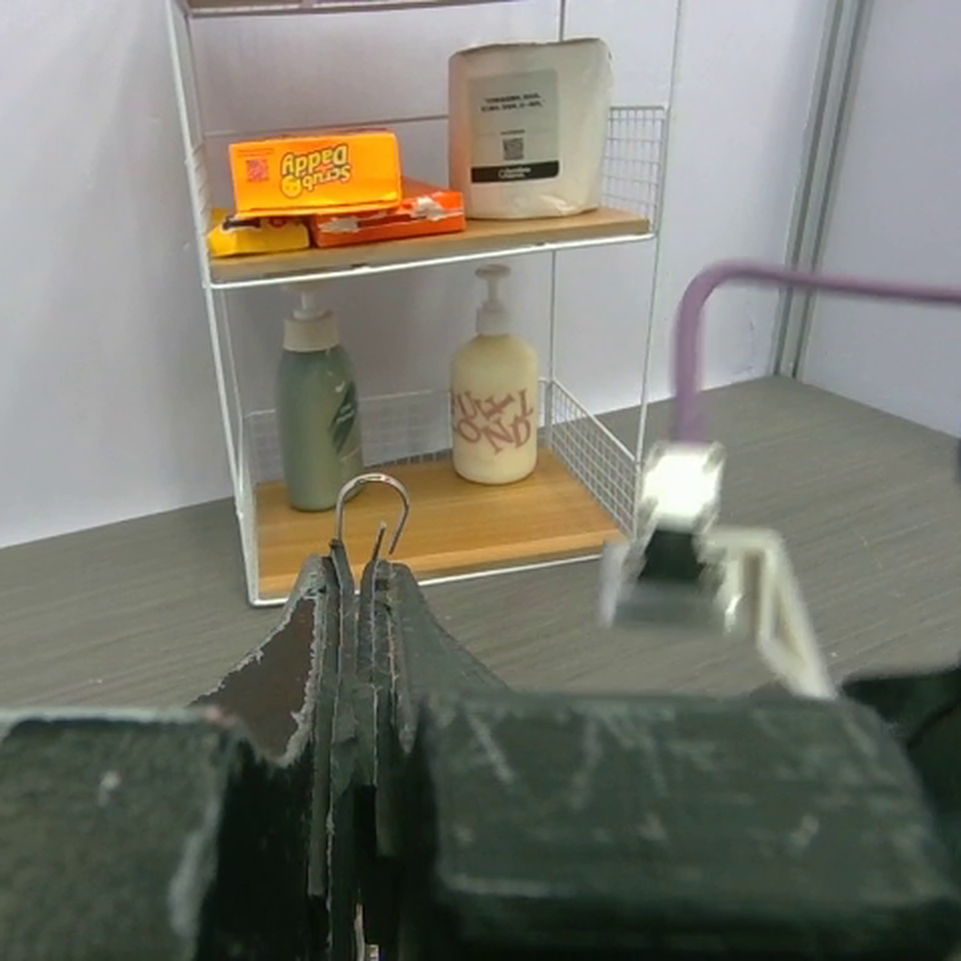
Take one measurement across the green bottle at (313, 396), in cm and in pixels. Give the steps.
Physical span ≈ 6.5 cm
Endpoints: (278, 400), (355, 393)
Span in pixels = √((355 − 278)² + (400 − 393)²) = 77 px
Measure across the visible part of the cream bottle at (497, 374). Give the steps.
Physical span ≈ 7.2 cm
Endpoints: (451, 374), (535, 374)
Span in pixels = 535 − 451 = 84 px
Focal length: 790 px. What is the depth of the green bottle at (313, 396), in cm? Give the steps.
Distance = focal length × physical span / span in pixels = 790 × 6.5 / 77 = 66.7 cm
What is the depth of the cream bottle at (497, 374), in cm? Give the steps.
Distance = focal length × physical span / span in pixels = 790 × 7.2 / 84 = 67.7 cm
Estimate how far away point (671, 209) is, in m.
0.832
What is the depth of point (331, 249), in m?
0.500
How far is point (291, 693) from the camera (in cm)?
8.0
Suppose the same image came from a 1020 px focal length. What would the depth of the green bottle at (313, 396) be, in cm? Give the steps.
Distance = focal length × physical span / span in pixels = 1020 × 6.5 / 77 = 86.1 cm
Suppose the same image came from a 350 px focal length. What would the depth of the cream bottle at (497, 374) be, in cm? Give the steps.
Distance = focal length × physical span / span in pixels = 350 × 7.2 / 84 = 30.0 cm
